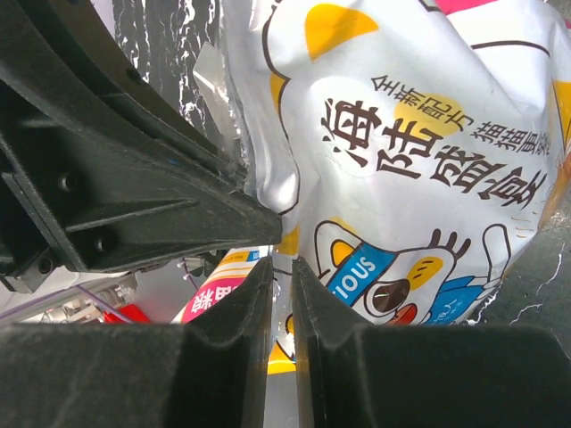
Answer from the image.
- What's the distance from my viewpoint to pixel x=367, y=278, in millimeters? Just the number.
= 178
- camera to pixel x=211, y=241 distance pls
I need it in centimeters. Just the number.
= 14.2
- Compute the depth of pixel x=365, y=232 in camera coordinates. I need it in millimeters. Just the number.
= 165
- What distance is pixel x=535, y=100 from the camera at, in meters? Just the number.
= 0.133
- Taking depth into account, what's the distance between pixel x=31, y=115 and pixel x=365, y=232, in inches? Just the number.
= 5.4
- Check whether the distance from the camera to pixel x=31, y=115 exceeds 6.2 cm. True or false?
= True.
